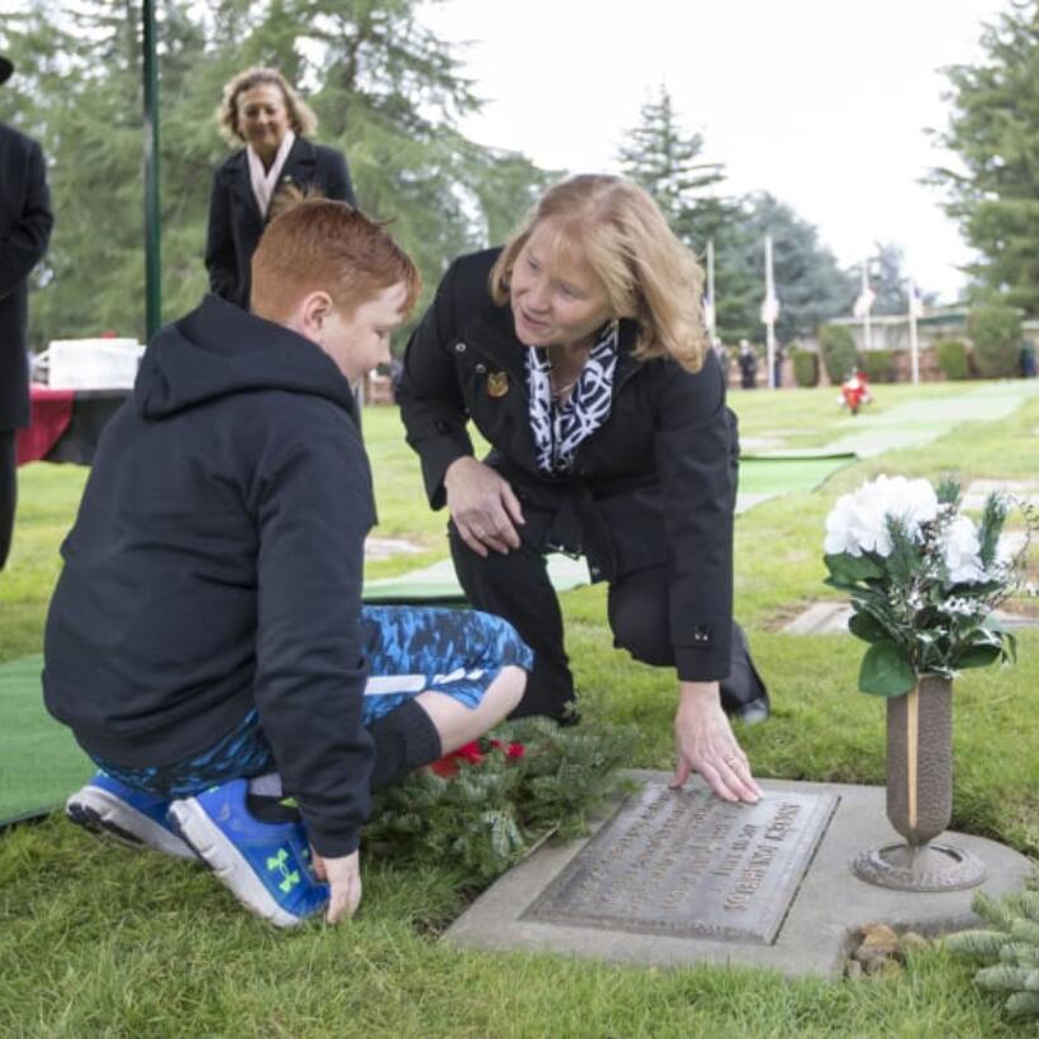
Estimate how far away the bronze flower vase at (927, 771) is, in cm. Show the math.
Edge pixels: (920, 677), (958, 891)
Actual span ≈ 35.4 cm
Span in pixels = √((958 − 920)² + (891 − 677)²) = 217 px
Focal length ≈ 1470 px
Depth = focal length × actual span / span in pixels = 1470 × 35.4 / 217 = 239.8 cm
